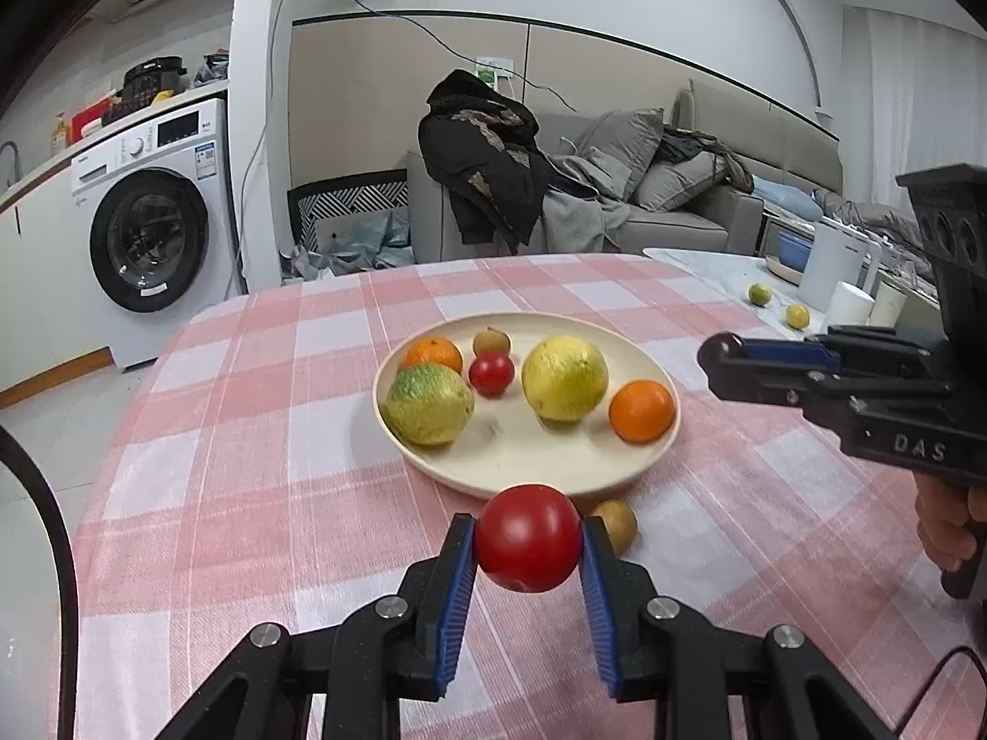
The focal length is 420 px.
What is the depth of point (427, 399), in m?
0.220
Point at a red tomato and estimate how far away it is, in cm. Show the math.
Position in the image: (529, 543)
Opposite edges: (474, 538), (582, 538)
Apparent size = 582 - 474 = 108 px
True size ≈ 2.9 cm
Depth = focal length × true size / apparent size = 420 × 2.9 / 108 = 11.3 cm
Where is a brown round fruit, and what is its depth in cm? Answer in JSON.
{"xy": [487, 341], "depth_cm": 31.0}
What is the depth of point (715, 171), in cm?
135.2
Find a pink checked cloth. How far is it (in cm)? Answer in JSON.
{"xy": [254, 493], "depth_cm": 20.6}
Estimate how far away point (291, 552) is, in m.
0.181
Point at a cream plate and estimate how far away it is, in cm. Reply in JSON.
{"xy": [505, 447], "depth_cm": 25.2}
